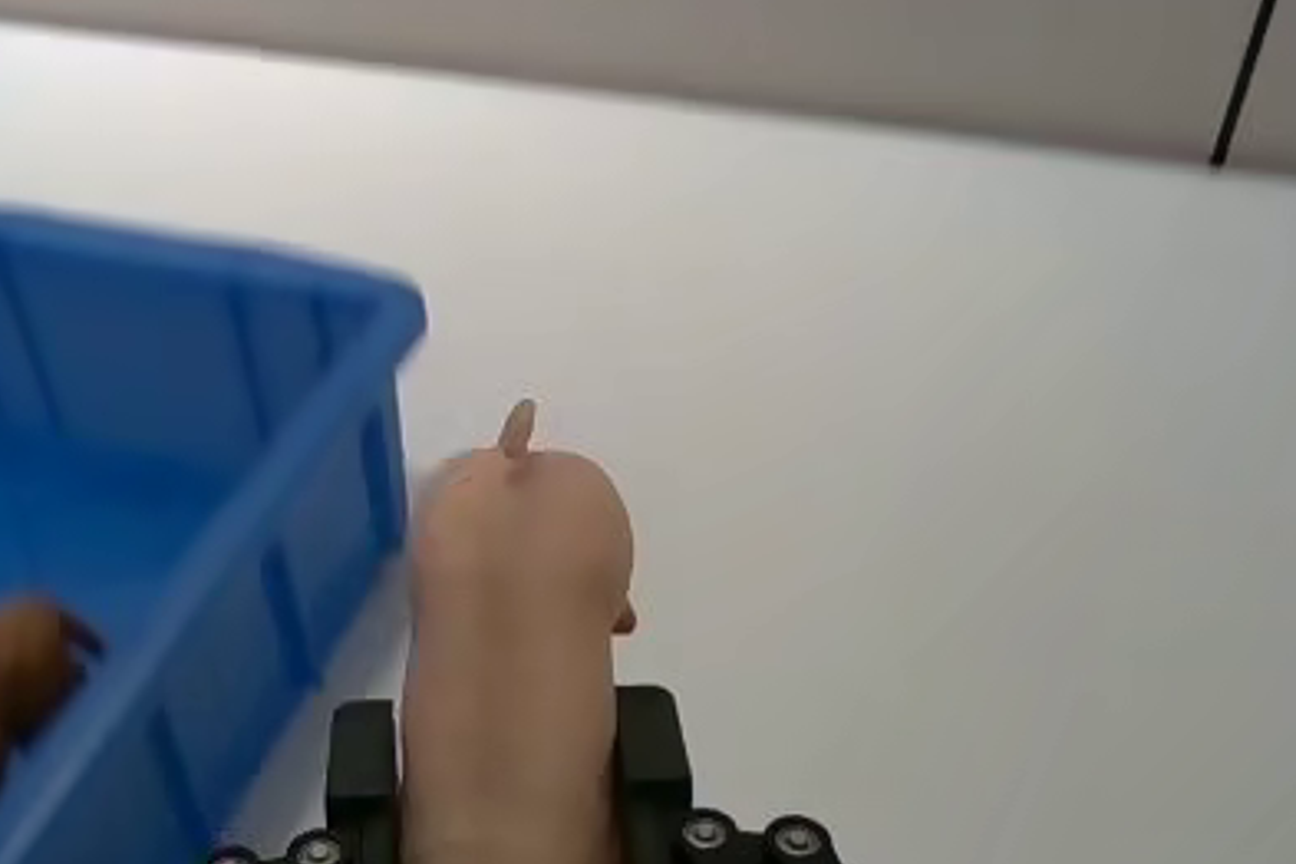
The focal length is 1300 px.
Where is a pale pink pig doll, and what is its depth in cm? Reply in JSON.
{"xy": [519, 529], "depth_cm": 17.0}
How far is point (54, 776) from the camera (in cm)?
20.8
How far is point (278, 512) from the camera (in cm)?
25.8
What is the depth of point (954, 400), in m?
0.370
